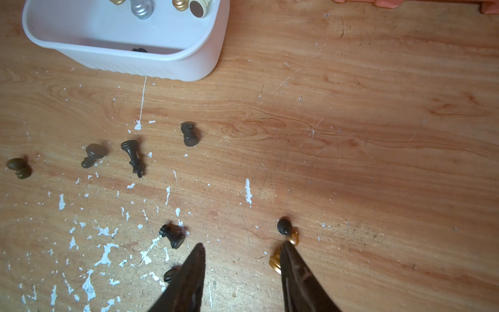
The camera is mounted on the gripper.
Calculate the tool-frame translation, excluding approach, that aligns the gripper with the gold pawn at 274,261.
In the gripper's own frame, pointing the fingers straight at the gold pawn at 274,261 calls for a shift of 0.031 meters right and 0.092 meters down.

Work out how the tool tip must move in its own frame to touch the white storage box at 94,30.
Move the gripper 0.240 meters left, 0.125 meters up and 0.264 meters forward.

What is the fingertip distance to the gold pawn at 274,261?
About 0.112 meters straight-line.

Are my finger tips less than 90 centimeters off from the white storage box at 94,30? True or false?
True

